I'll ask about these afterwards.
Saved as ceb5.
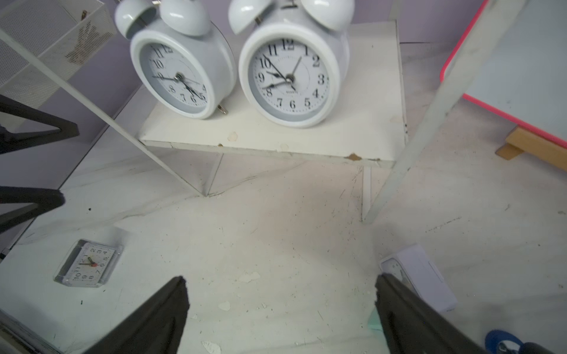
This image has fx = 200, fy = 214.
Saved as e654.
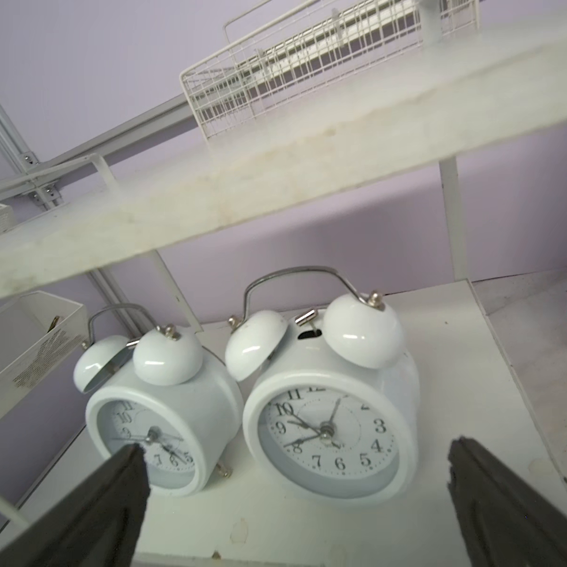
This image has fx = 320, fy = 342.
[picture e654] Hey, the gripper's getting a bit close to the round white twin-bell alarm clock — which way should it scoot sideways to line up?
Left.
